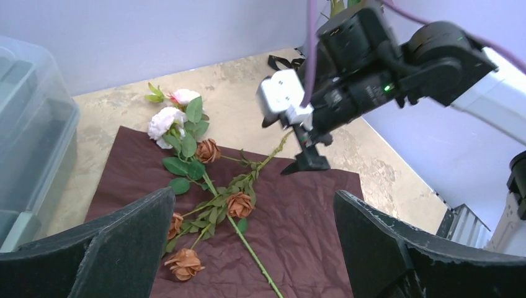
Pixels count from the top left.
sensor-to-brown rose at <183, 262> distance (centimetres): 37.6
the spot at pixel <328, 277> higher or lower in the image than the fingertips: lower
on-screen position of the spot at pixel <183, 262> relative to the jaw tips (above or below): below
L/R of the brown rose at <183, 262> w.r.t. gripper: left
